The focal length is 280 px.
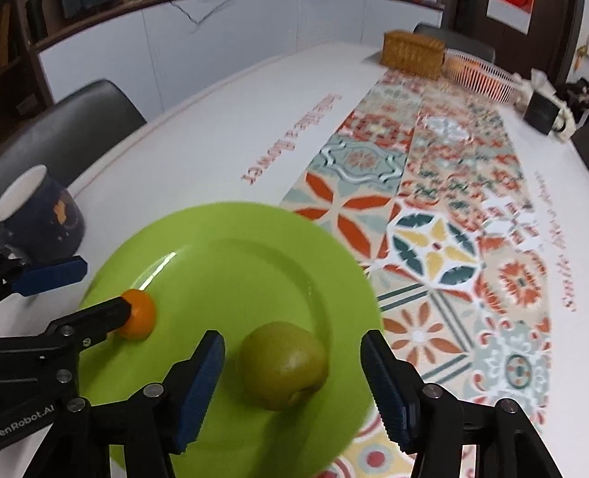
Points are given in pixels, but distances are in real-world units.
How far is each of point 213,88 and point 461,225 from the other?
48.7cm

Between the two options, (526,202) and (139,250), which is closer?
(139,250)

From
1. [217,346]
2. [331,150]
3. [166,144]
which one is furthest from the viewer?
[166,144]

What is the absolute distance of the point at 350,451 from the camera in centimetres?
13.1

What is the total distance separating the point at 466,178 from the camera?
0.983ft

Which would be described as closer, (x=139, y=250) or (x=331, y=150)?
(x=139, y=250)

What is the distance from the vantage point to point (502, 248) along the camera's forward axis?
230 millimetres

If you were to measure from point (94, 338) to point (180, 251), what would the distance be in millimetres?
111

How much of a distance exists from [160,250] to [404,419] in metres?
0.20

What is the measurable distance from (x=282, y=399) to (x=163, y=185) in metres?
0.26

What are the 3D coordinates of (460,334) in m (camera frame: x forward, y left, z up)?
(0.177, -0.125, -0.069)

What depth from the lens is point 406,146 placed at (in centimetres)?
33.7

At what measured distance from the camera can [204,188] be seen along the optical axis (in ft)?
0.92

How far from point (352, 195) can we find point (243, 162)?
12.7cm

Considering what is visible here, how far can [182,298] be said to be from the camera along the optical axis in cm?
19.2

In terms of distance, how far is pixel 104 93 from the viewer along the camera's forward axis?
0.35 meters

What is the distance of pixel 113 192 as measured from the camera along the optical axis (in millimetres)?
285

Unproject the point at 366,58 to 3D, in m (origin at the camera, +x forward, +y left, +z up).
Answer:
(0.654, -0.199, 0.507)

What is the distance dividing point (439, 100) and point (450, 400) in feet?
1.91

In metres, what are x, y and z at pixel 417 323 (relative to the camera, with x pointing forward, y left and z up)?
(0.185, -0.089, -0.060)

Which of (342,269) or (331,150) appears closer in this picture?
(342,269)

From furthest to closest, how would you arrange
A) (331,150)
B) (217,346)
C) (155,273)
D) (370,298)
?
1. (331,150)
2. (155,273)
3. (370,298)
4. (217,346)

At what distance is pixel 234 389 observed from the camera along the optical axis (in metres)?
0.15
